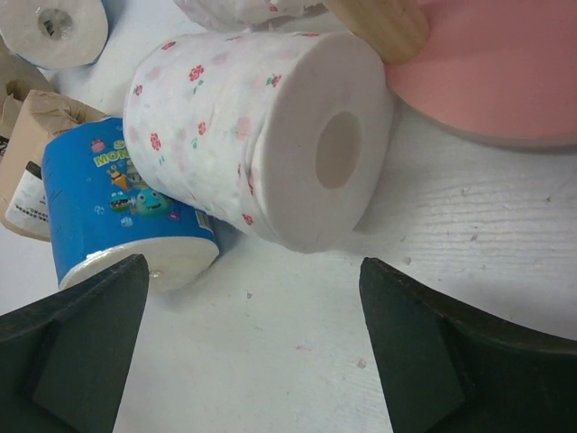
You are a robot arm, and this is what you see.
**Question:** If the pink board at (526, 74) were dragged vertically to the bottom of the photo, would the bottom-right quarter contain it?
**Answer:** yes

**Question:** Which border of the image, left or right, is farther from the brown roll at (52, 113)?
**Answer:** right

